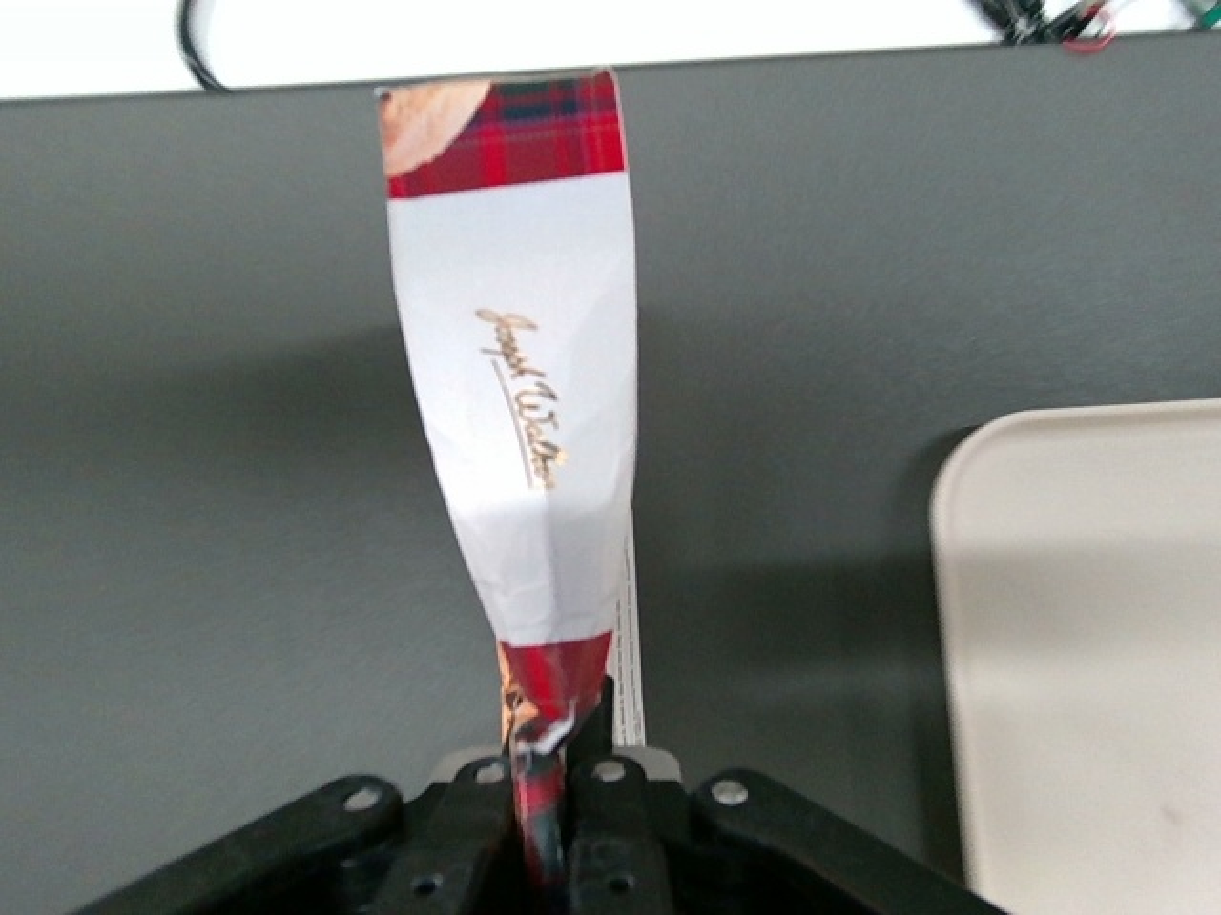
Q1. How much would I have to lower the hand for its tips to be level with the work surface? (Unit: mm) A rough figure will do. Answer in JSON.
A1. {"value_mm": 79}

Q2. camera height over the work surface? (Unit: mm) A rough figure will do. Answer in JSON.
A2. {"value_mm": 246}

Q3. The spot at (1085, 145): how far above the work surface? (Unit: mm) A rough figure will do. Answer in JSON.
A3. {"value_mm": 0}

